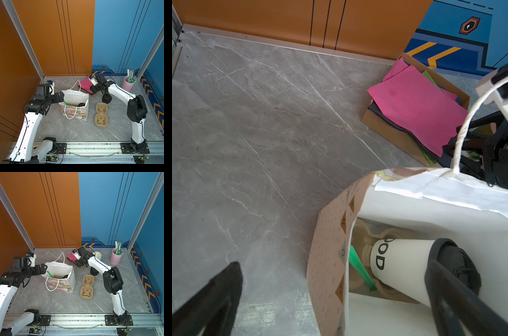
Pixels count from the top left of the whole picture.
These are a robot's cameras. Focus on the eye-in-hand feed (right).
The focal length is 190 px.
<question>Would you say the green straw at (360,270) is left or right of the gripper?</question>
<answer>right</answer>
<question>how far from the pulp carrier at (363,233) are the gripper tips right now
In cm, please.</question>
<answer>26.3</answer>
